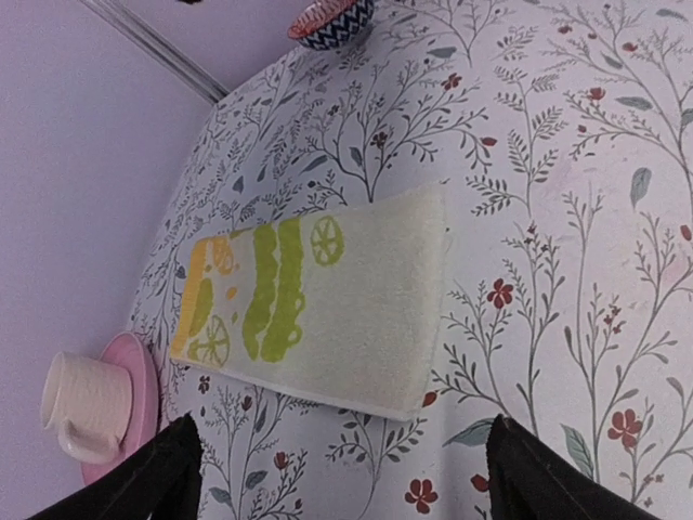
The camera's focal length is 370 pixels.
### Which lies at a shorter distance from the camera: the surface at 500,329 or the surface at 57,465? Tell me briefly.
The surface at 500,329, I think.

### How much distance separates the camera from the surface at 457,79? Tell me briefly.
Around 25.8cm.

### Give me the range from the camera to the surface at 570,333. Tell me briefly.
About 14.0cm.

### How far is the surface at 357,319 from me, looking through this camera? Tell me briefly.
Somewhere near 19.9cm.

